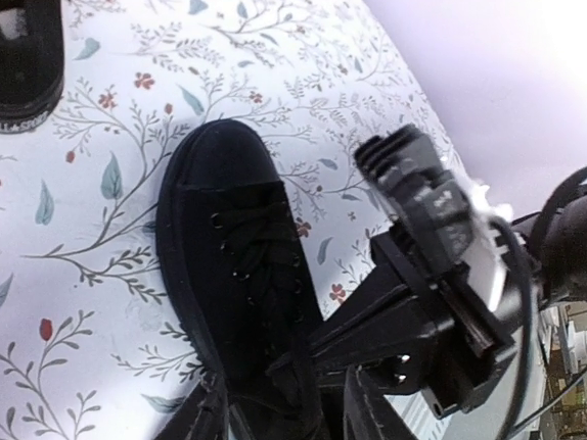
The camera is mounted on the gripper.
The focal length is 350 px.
(1) Report the depth value at the spot at pixel <124, 152>. [cm]
Solution: Maybe 20.1 centimetres.
(2) does the spot at pixel <234, 42> sit closer to the lens than the spot at pixel <87, 295> does
Solution: no
(3) Say which is more distant from the camera: the spot at pixel <5, 68> or the spot at pixel <276, 108>.
Solution: Probably the spot at pixel <276, 108>.
(4) Give the depth of the spot at pixel <429, 166> relative to the camera. [cm]
Solution: It's 10.5 centimetres away.
(5) What depth does the camera see the spot at pixel <78, 251> at in cm?
Solution: It's 16.6 centimetres away.
(6) Estimate the real-world distance between the spot at pixel <124, 152> and the spot at pixel <87, 295>. [cm]
Solution: Best guess: 9.3 centimetres.
